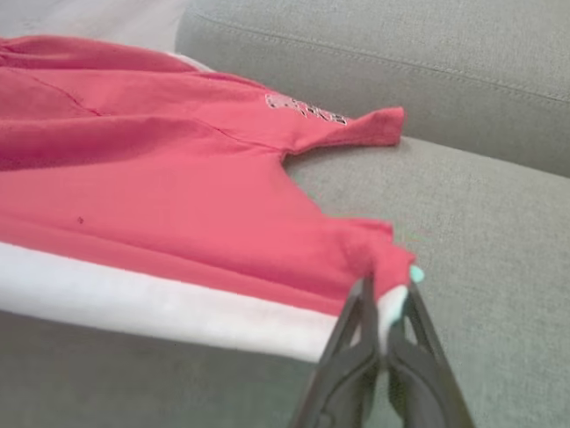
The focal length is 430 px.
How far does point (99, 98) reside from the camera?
0.260m

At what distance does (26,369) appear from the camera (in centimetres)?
18.6

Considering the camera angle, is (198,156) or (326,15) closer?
(198,156)

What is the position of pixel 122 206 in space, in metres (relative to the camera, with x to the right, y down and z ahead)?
(-0.064, -0.002, 0.192)

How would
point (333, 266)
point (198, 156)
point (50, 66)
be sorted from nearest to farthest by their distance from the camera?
point (333, 266), point (198, 156), point (50, 66)

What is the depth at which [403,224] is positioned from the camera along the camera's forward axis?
0.232 metres

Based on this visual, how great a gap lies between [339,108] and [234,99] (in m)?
0.226

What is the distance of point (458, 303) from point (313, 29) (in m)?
0.371

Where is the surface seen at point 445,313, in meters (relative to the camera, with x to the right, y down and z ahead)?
(0.074, 0.046, 0.189)

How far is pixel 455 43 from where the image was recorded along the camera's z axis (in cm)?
43.8

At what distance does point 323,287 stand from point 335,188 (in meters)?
0.118

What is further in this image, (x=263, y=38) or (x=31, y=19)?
(x=31, y=19)

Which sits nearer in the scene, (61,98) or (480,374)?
(480,374)

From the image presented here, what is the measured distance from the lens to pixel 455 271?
20.7cm

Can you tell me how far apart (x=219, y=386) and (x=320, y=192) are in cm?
12.1

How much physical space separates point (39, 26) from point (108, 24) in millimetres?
159

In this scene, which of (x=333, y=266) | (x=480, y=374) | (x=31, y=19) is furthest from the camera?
(x=31, y=19)

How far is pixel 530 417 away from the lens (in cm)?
15.4

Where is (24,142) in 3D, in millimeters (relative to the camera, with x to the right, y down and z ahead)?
(-114, -31, 222)

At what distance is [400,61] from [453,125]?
8.5 centimetres

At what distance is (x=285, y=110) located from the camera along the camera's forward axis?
0.278m

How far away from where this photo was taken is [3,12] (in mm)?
1292

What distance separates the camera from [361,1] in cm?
48.4
